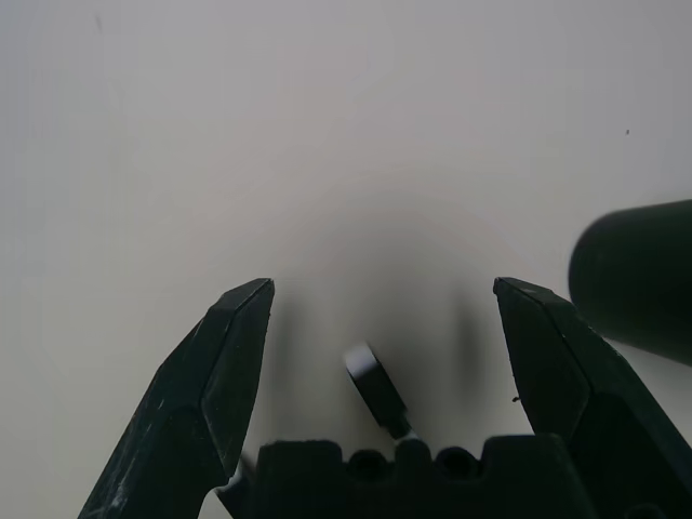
The point at column 513, row 271 is how far from the camera? A rough figure will do.
~196 mm
Quick sanity check: the point at column 295, row 456 more than 40 mm out from the camera? Yes or no?
Yes
From where this photo was taken, how far away is the point at column 611, row 83? A rough figure will do.
~201 mm
